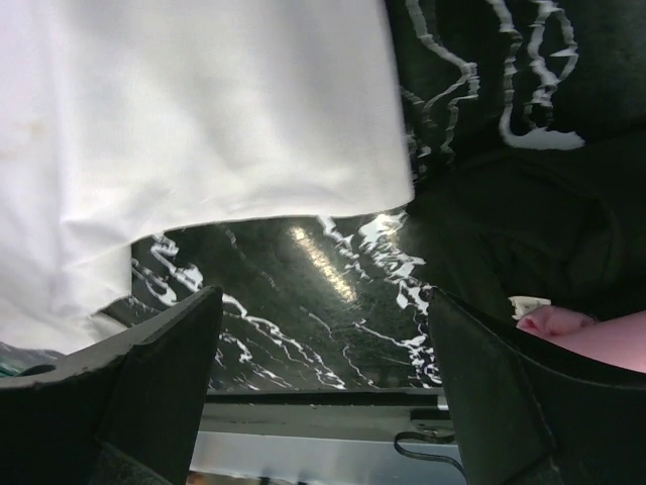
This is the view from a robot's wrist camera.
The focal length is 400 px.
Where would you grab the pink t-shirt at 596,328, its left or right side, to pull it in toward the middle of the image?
Left.
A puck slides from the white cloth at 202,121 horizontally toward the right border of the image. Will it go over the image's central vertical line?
Yes.
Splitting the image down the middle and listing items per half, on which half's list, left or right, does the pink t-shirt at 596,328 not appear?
Left.
